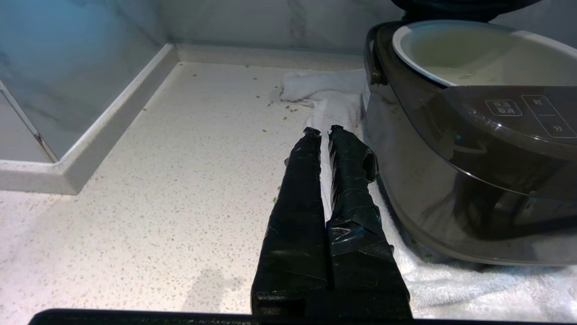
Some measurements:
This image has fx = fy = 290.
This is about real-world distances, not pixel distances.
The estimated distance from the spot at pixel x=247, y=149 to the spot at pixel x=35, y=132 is 26.0 cm.
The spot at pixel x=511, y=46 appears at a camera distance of 40.7 cm.
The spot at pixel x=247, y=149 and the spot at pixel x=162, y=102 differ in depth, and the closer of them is the spot at pixel x=247, y=149.
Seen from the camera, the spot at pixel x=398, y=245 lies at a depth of 33.3 cm.
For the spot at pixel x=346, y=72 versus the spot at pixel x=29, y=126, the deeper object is the spot at pixel x=346, y=72.
